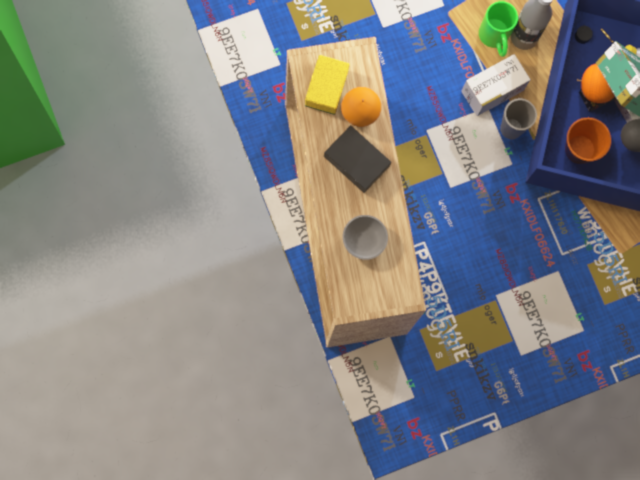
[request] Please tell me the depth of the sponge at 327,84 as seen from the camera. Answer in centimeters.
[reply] 235
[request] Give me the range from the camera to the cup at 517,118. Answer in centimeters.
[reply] 272
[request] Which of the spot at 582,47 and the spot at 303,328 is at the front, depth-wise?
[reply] spot at 582,47
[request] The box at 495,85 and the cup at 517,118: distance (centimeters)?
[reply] 9
